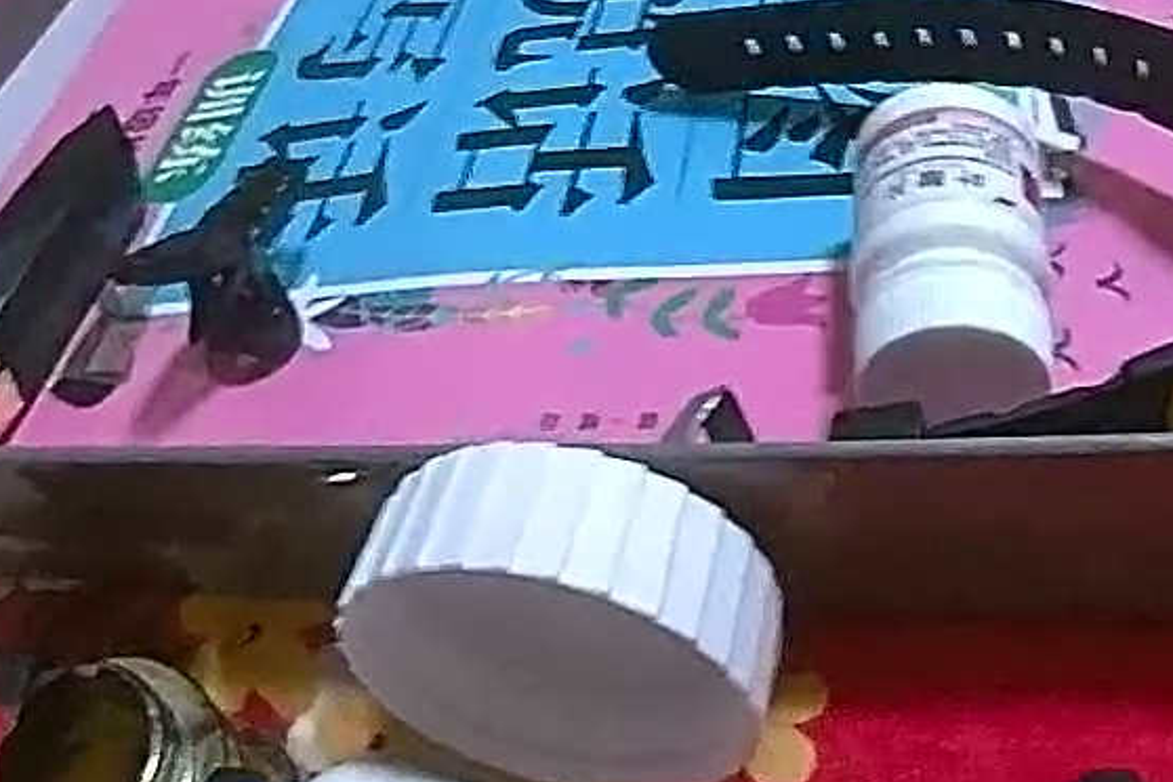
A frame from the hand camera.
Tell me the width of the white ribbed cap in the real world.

46 millimetres

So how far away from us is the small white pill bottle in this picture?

158 millimetres

